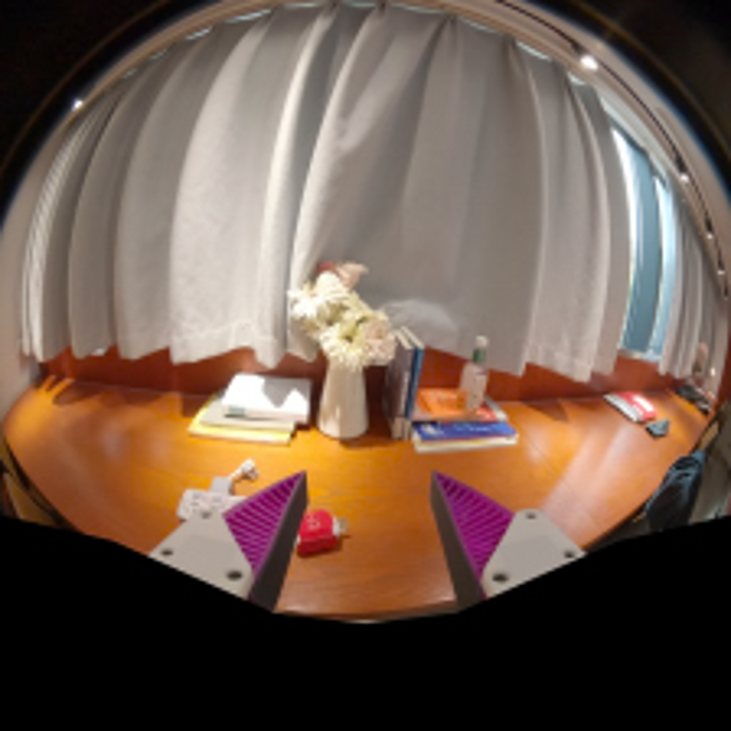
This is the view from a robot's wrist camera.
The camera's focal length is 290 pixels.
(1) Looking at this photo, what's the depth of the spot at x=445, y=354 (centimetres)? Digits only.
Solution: 80.8
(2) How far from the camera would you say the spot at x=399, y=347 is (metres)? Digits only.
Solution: 0.651
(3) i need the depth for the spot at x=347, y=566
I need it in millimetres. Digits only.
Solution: 360
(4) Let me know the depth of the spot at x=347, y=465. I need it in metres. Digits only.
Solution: 0.587
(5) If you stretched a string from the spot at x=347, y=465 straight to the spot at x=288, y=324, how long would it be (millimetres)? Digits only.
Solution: 332
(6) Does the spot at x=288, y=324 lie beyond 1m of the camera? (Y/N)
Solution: N
